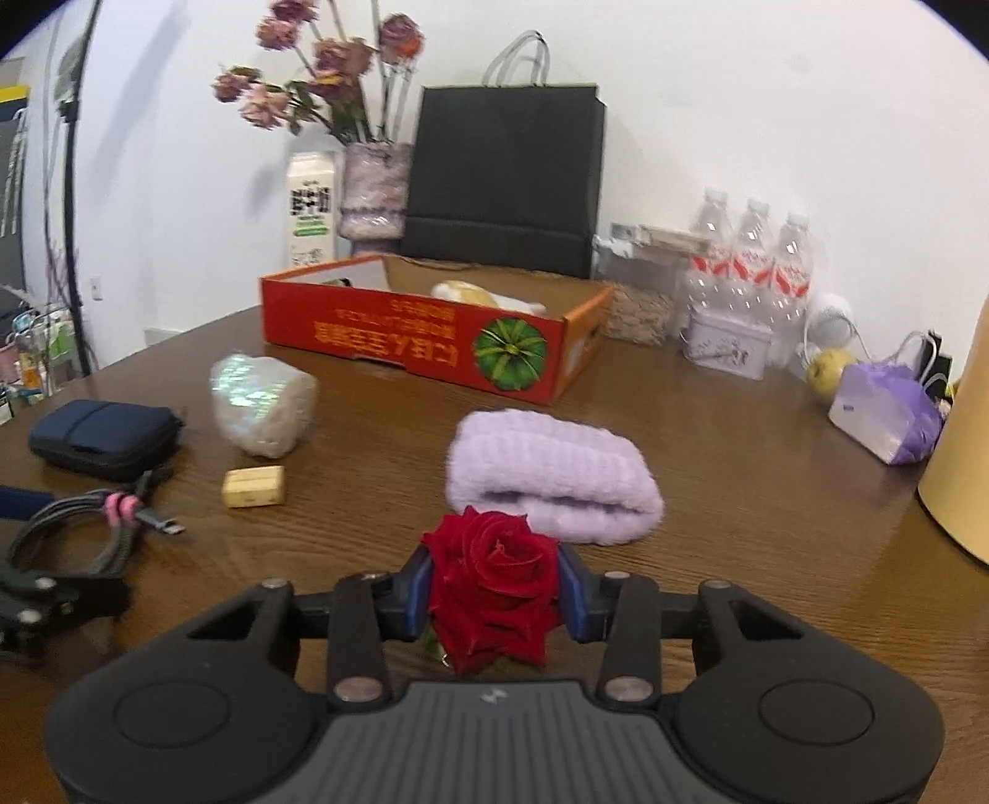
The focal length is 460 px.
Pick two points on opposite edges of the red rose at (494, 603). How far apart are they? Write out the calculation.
Physical size ≈ 4.3 cm
Endpoints: (487, 512), (499, 657)
Apparent size = √((499 - 487)² + (657 - 512)²) = 145 px
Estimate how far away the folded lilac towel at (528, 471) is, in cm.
21.9
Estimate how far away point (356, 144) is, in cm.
52.2
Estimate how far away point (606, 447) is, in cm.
22.0
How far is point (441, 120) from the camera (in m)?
0.498
